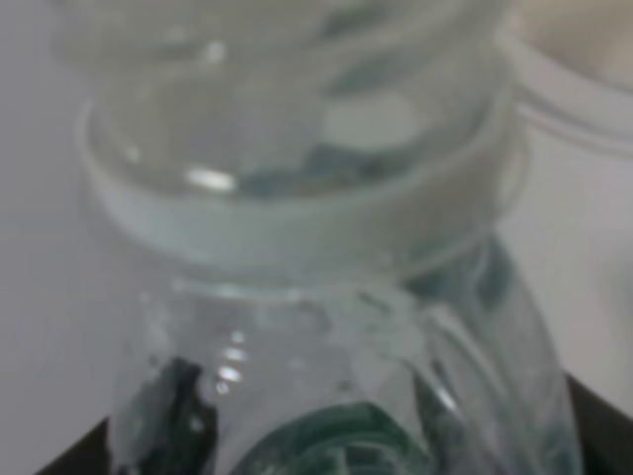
If I'm looking through this camera, how far away is the spot at pixel (572, 333)? Round it. Tell me briefly.
I'd say 27cm.

Give me the depth of the spot at pixel (544, 282). Round it. Tell me briefly.
About 27cm from the camera.

